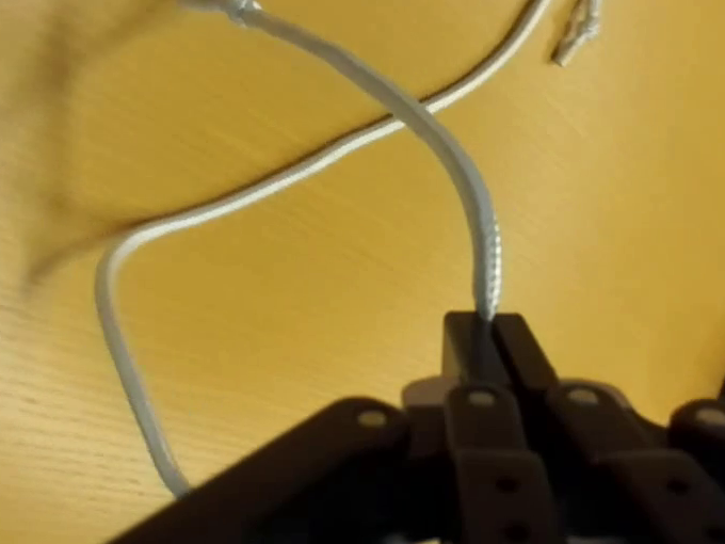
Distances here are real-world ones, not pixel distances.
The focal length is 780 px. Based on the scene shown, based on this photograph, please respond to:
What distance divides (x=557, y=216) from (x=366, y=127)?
0.174 meters

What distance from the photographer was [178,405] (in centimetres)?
35.1

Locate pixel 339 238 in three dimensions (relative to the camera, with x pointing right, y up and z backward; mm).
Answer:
(-11, 16, -372)

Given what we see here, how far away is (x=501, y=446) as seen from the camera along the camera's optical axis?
0.113m

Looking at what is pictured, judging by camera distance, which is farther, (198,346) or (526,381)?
(198,346)

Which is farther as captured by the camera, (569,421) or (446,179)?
(446,179)

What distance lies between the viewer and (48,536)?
33.5 cm

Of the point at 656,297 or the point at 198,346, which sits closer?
the point at 198,346

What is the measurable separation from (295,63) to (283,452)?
23.4 centimetres

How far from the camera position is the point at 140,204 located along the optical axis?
299 mm

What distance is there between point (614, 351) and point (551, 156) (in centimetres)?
21.3

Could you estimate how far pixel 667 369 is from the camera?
68.0 cm

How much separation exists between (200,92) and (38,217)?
0.075m

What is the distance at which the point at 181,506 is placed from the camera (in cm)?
10.0

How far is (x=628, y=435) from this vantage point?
0.119 meters

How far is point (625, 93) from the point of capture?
1.549 ft

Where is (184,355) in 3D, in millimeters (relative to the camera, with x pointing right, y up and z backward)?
(-78, -37, -342)

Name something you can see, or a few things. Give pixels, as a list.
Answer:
- rope (301, 175)
